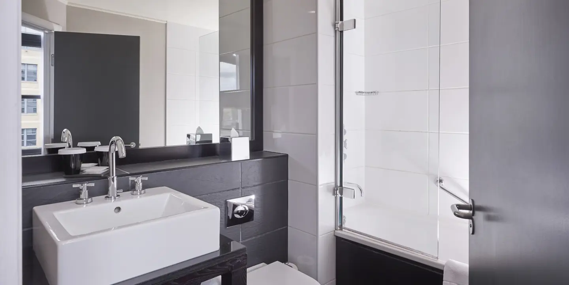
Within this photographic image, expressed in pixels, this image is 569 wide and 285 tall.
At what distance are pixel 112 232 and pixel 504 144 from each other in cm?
99

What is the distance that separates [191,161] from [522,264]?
60.4 inches

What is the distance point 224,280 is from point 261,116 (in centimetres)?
118

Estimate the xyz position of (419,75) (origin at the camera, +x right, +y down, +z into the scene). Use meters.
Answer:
(0.69, -0.34, 1.63)

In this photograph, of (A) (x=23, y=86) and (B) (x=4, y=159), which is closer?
(B) (x=4, y=159)

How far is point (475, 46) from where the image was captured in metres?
0.77

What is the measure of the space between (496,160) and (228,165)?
4.23 feet

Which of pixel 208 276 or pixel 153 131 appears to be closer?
pixel 208 276

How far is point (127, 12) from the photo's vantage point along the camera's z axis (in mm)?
1597

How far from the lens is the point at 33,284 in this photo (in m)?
0.93

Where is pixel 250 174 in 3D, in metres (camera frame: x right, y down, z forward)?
(-0.19, 0.18, 1.79)

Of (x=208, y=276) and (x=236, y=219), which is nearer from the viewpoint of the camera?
(x=208, y=276)

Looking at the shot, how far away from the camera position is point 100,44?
1500 mm

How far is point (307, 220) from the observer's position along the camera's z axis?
1.89 metres

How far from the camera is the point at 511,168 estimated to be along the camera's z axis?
514 millimetres

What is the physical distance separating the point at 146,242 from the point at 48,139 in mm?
769

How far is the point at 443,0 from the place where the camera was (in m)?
1.52

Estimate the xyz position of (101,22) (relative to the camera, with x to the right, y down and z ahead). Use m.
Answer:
(-0.86, -0.56, 1.52)

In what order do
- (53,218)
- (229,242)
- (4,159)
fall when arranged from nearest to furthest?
1. (4,159)
2. (53,218)
3. (229,242)

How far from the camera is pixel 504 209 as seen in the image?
21.5 inches

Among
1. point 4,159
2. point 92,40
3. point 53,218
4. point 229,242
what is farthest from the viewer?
point 92,40

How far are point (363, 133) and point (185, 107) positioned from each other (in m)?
1.03

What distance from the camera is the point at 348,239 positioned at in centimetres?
185
